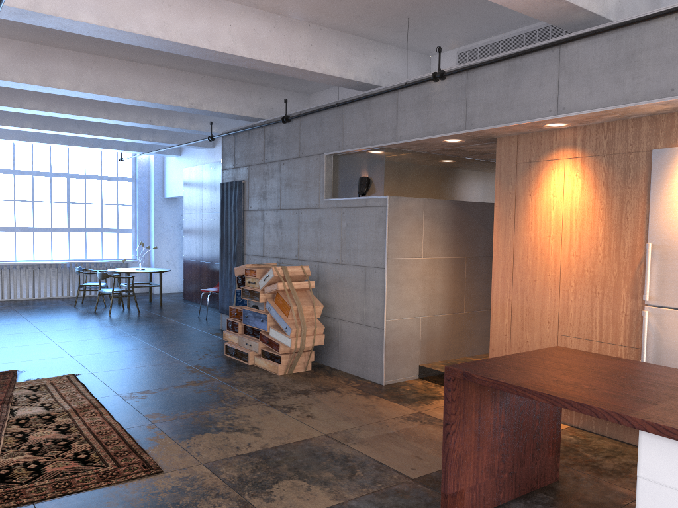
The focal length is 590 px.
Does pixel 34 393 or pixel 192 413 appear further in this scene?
pixel 34 393

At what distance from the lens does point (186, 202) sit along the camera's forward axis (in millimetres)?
13927

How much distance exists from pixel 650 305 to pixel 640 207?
2.62ft

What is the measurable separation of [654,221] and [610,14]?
168cm

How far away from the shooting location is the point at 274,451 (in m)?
4.62

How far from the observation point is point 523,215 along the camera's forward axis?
5.68 m

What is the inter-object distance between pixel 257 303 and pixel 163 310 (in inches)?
217

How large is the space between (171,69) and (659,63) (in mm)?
6447

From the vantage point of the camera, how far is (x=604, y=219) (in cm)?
503

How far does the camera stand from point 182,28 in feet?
17.9

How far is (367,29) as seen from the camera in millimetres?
6462

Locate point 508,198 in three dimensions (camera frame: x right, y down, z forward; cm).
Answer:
(143, -68, 582)

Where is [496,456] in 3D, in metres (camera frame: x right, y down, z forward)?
(0.85, 1.21, 3.74)

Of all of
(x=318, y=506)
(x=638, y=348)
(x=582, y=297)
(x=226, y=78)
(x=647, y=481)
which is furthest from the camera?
(x=226, y=78)

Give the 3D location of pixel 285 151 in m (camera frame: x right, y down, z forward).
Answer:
(-1.10, -1.63, 8.25)

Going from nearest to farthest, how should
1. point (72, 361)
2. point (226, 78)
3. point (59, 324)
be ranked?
point (72, 361) → point (226, 78) → point (59, 324)

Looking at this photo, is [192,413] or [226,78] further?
[226,78]

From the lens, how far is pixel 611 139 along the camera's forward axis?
4959 millimetres

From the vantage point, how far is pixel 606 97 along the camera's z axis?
4.47 metres

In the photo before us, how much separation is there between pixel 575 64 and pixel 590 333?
7.46 feet

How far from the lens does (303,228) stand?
7.93m

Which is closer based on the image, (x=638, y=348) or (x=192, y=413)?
(x=638, y=348)

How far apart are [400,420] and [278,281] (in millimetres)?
2556
